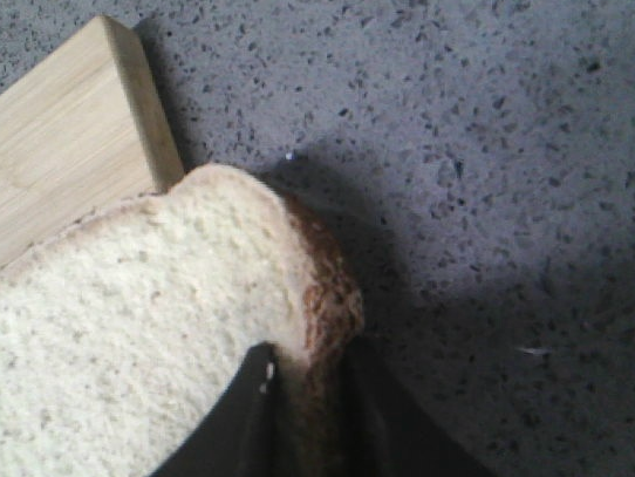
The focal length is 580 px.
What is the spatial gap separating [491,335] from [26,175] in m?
0.149

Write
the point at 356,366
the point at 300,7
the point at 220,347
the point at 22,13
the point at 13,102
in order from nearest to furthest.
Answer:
the point at 356,366, the point at 220,347, the point at 300,7, the point at 13,102, the point at 22,13

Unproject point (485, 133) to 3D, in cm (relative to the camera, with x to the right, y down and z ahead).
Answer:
(4.0, -2.5, 13.9)

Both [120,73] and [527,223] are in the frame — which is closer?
[527,223]

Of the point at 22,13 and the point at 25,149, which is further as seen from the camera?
the point at 22,13

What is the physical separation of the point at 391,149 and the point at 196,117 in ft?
0.218

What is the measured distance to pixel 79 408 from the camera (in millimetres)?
137

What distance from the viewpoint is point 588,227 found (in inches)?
4.98

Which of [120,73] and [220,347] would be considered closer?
[220,347]

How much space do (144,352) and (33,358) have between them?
0.118 ft

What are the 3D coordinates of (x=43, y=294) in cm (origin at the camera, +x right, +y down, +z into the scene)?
(-7.0, 1.4, 14.7)

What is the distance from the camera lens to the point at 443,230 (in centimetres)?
14.0

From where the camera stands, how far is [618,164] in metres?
0.126

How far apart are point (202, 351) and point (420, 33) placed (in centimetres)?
9.7

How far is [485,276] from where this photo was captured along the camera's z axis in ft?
0.440

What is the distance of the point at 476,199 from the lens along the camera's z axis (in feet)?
0.452

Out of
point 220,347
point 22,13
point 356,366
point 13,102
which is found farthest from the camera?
point 22,13

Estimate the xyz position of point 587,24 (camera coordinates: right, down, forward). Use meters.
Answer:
(0.061, -0.049, 0.133)

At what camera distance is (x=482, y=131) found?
0.140 meters

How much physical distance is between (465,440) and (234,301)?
60mm

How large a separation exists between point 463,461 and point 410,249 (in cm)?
7.4

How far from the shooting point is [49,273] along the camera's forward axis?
14.8cm

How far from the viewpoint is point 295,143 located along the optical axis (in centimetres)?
16.2
